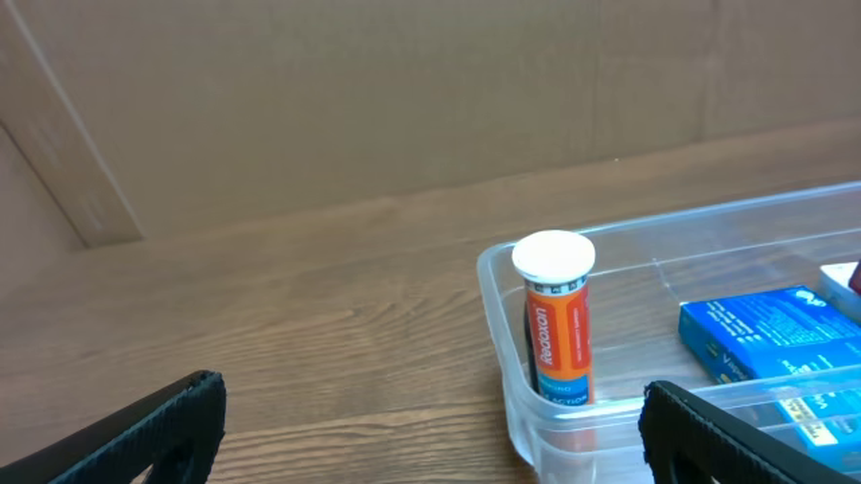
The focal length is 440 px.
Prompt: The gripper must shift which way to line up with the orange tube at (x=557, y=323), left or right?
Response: Pretty sure it's right.

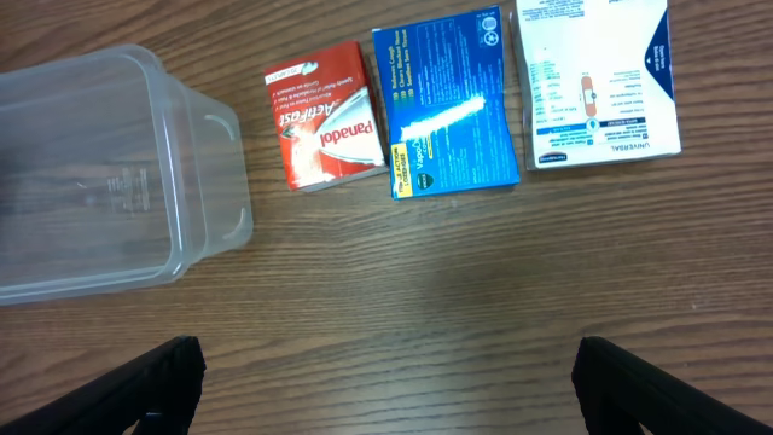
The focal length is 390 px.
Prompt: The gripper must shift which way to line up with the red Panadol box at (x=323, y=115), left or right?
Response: Pretty sure it's left.

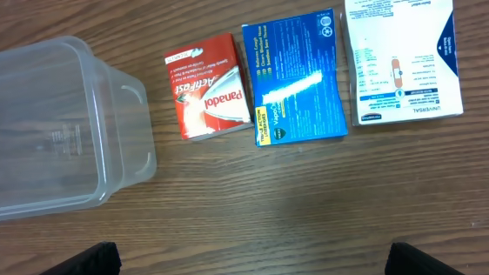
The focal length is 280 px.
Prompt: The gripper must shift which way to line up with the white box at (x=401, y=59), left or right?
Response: Pretty sure it's right.

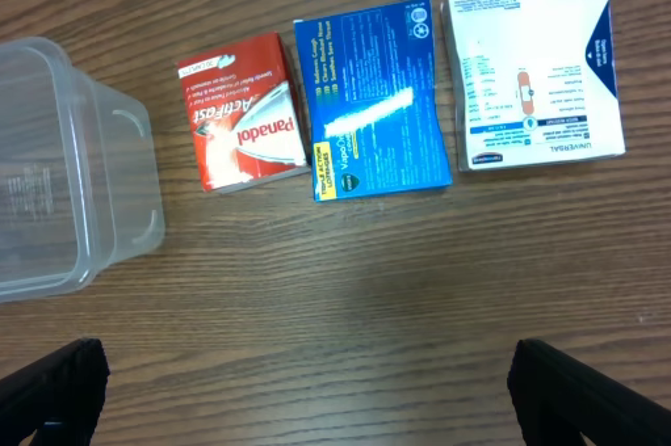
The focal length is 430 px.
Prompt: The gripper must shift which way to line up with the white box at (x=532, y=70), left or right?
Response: Pretty sure it's right.

